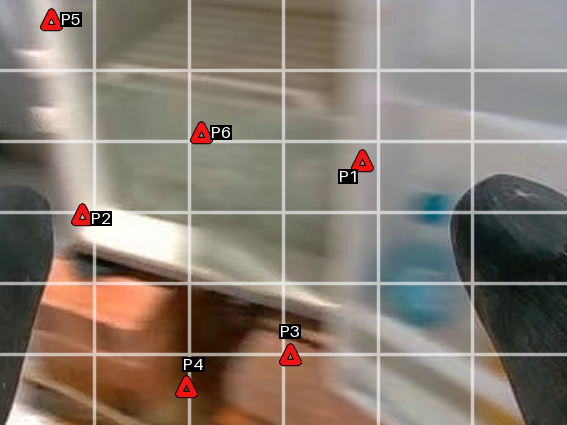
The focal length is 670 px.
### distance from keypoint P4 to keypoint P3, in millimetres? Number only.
233

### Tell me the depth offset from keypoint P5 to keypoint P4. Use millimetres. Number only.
228

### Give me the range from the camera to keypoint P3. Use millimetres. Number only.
826

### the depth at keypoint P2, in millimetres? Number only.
901

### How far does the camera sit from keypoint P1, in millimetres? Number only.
520

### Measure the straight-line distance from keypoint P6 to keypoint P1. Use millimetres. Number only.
376

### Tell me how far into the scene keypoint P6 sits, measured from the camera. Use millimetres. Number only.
851

